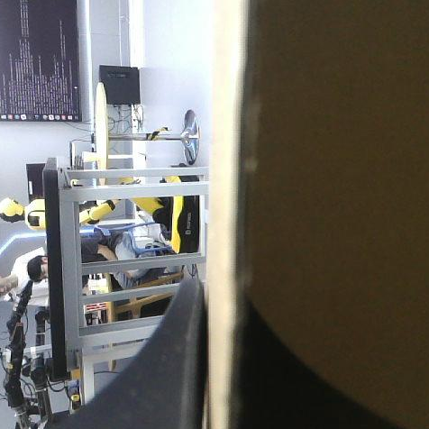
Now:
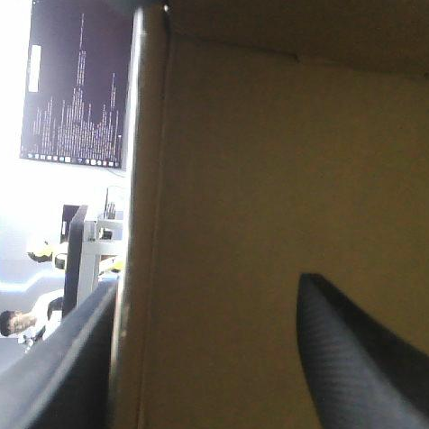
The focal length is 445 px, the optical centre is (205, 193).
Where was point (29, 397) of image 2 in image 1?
on the gripper
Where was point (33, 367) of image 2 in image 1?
on the gripper
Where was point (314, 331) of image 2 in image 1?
on the gripper
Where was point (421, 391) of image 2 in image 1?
on the gripper
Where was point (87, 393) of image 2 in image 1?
on the gripper
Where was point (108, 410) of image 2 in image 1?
on the gripper
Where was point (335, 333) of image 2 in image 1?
on the gripper
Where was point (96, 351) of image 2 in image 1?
on the gripper
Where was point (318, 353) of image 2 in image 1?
on the gripper
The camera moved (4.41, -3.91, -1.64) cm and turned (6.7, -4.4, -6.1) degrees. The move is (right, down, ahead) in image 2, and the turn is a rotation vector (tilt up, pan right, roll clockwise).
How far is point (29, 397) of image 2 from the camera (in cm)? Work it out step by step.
Same point in image 1: it moves with the camera, so can't triangulate
Depth by eye: about 6.8 cm
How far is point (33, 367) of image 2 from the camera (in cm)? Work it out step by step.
Same point in image 1: it moves with the camera, so can't triangulate
Depth by eye: about 7.8 cm
